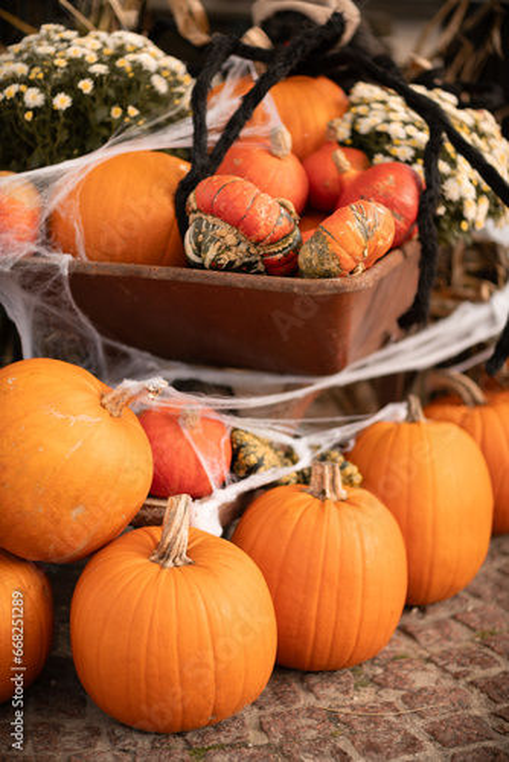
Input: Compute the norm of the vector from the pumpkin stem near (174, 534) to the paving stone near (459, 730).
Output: The distance is about 0.47 m.
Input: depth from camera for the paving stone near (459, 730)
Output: Estimated at 1.43 m.
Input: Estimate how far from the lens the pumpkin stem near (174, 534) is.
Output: Close to 1.39 m.
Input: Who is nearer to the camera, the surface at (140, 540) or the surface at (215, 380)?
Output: Looks like the surface at (140, 540).
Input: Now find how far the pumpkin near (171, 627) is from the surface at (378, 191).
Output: Approximately 0.73 m.
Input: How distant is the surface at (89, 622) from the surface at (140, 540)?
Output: The distance is about 0.14 m.
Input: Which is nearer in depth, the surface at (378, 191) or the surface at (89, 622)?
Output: The surface at (89, 622) is in front.
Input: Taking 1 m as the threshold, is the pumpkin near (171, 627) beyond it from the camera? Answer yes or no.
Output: Yes
